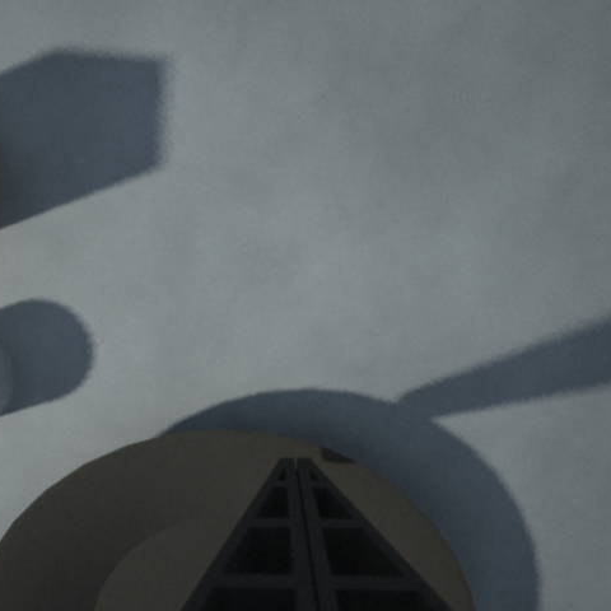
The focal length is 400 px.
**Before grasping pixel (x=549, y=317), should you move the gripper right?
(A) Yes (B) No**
(A) Yes

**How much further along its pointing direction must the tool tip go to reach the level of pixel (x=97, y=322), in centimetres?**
2.3 centimetres

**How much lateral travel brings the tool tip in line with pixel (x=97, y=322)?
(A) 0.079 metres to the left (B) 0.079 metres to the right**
(A) 0.079 metres to the left

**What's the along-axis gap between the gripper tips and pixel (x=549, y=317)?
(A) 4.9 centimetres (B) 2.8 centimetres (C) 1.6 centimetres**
(B) 2.8 centimetres

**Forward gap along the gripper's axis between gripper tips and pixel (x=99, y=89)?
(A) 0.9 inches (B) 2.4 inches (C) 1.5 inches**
(A) 0.9 inches

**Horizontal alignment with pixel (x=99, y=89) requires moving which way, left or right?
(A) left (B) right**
(A) left

